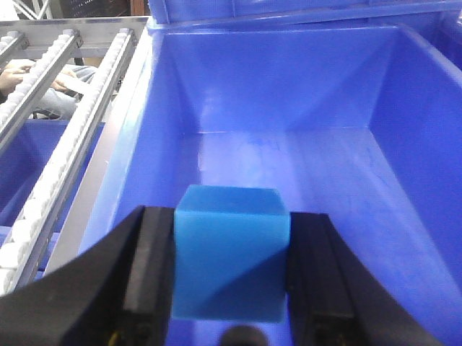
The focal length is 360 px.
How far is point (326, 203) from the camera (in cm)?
46.5
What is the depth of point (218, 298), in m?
0.107
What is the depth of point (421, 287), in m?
0.375
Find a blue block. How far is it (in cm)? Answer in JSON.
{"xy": [233, 230], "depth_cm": 10.0}
